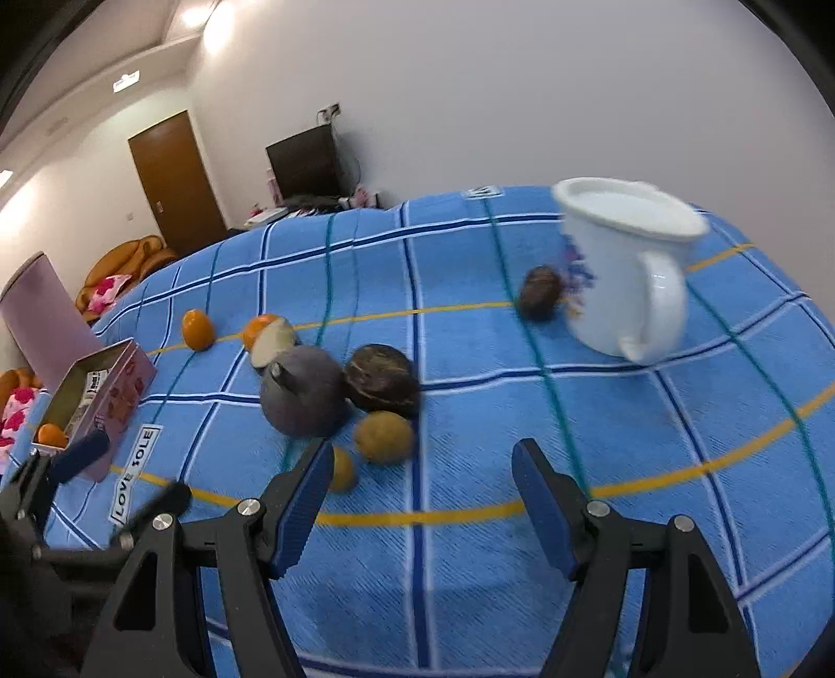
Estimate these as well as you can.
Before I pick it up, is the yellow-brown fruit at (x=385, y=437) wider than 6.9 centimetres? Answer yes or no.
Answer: no
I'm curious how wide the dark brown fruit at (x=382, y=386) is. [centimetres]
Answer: 4.2 centimetres
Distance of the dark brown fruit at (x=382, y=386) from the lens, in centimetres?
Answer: 16.2 centimetres
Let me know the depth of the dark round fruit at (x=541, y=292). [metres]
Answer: 0.204 metres
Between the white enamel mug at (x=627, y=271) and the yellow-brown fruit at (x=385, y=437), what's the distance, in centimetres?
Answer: 15.1 centimetres
